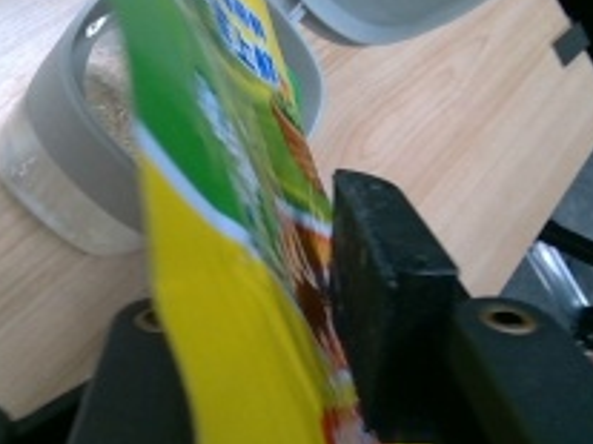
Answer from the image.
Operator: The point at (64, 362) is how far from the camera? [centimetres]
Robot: 23.8 centimetres
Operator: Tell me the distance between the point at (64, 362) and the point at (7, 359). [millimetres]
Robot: 22 millimetres
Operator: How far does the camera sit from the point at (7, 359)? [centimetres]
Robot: 22.5 centimetres
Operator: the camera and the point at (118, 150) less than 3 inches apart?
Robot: no
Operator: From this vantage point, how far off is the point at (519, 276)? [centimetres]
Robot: 146.0 centimetres
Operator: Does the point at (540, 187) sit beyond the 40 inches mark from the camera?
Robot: no
